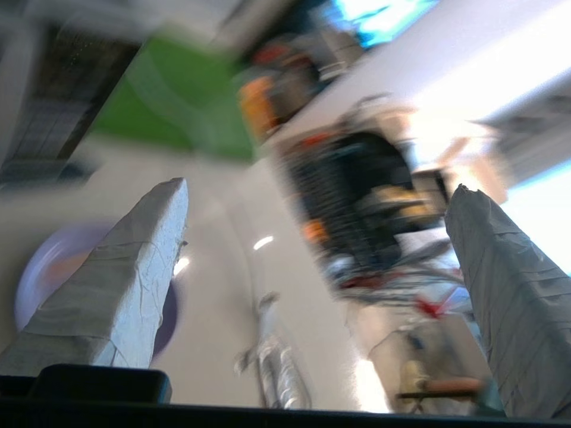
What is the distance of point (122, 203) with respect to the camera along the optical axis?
581 mm

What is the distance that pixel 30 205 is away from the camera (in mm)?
494

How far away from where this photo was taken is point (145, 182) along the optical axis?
2.040 feet

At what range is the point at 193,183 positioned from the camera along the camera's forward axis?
0.69 m

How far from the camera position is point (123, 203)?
22.90 inches

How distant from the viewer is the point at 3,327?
0.42 m
